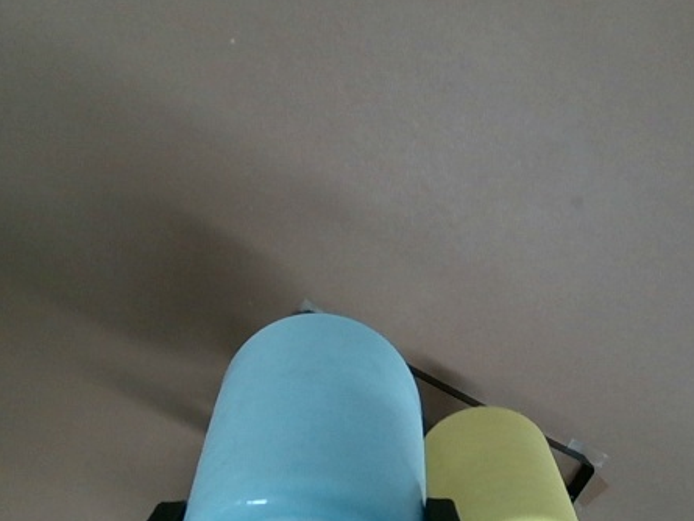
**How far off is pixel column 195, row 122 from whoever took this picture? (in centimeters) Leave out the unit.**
35.6

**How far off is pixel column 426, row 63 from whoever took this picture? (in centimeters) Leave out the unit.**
35.8

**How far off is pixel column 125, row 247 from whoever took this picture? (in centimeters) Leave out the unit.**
36.6

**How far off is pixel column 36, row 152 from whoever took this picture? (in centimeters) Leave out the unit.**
35.2

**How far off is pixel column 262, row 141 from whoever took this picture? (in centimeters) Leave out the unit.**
36.1

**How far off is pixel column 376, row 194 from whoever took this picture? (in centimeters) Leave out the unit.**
37.1

